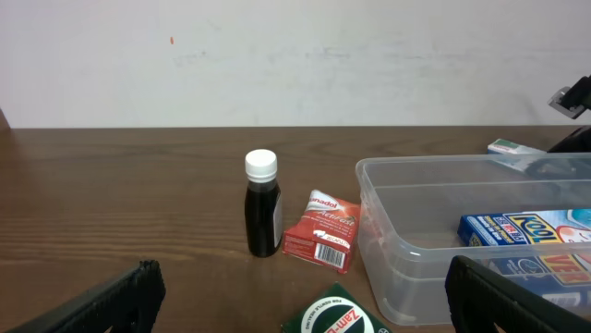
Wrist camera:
What width must the gripper clear to close on the bottle? 3.6 centimetres
The container seen at <421, 191> to the bottle seen at <263, 193>, how far? 16.7 centimetres
